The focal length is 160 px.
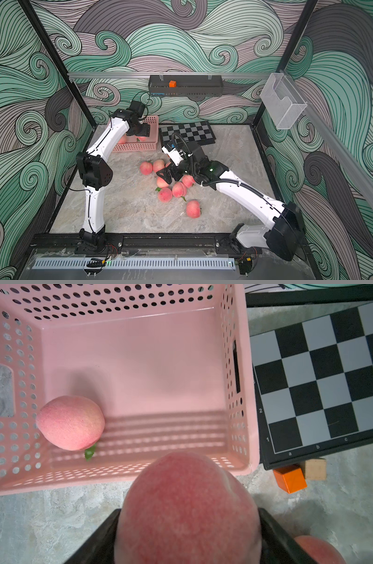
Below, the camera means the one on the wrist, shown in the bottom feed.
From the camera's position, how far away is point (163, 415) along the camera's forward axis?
26.4 centimetres

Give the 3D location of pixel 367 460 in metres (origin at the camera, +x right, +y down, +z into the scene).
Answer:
(0.296, 0.055, 0.252)

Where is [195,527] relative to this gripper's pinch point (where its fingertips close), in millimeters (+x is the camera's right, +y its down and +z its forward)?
(2, -14, -34)

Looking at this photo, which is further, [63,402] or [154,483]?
[63,402]

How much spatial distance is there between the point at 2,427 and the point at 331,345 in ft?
1.509

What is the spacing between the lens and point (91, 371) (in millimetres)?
274

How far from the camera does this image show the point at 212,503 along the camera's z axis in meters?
0.067

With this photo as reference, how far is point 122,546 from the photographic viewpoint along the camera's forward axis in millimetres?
66

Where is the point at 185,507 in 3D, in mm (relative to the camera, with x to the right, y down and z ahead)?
(0, 33, 65)

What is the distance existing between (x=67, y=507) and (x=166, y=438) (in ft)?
0.694

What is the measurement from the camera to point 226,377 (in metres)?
0.244

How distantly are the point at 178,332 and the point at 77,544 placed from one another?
38.6 centimetres

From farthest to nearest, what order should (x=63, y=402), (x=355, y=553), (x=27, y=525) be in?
(x=27, y=525)
(x=355, y=553)
(x=63, y=402)

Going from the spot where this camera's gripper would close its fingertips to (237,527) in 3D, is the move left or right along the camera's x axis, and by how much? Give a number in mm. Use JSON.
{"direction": "right", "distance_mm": 20}

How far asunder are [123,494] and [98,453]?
3.08 inches

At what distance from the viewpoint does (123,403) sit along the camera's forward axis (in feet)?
0.882

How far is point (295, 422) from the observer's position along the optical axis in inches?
8.65

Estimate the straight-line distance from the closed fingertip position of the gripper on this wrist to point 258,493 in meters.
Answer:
0.215

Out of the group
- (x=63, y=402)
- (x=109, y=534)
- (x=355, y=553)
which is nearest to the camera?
(x=109, y=534)

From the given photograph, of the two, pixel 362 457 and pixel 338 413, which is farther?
pixel 362 457

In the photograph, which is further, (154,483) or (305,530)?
(305,530)

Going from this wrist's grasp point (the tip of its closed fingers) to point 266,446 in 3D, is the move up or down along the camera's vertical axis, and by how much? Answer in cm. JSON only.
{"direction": "up", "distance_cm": 2.2}

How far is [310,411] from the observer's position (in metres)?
0.219

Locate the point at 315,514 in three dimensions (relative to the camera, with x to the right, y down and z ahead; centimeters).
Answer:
(21.4, 14.0, 25.5)

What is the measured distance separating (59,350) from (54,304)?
6.6cm

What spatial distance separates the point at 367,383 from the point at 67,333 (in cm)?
47.1

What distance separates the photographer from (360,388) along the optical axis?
0.709ft
